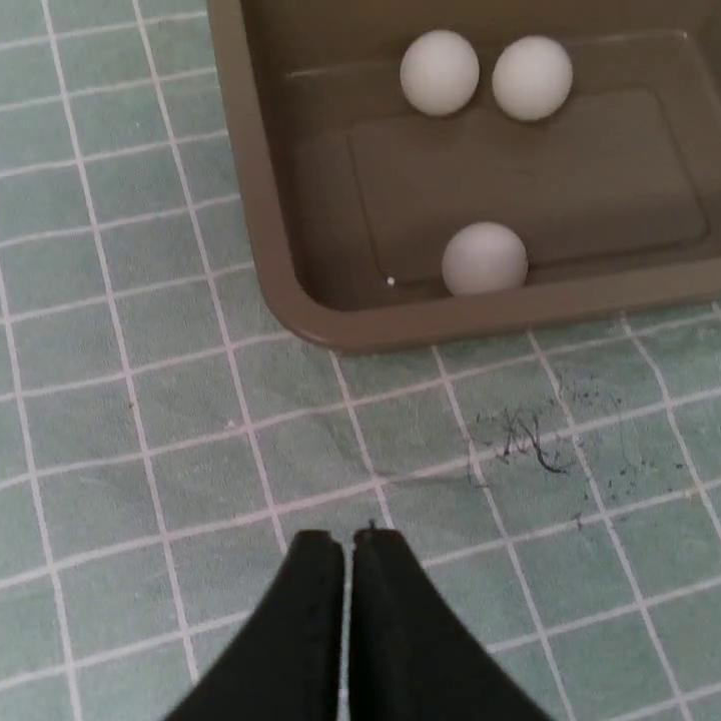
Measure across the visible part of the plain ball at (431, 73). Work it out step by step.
True size ≈ 3.9 cm
Edges: (401, 73), (479, 73)
Size in pixels = 479 − 401 = 78 px
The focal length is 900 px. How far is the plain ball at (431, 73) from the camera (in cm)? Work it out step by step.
Depth = focal length × true size / size in pixels = 900 × 3.9 / 78 = 45.0 cm
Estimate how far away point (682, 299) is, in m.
0.350
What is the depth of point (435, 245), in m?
0.450
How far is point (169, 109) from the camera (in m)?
0.472
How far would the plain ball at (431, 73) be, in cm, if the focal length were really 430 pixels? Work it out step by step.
Depth = focal length × true size / size in pixels = 430 × 3.9 / 78 = 21.5 cm
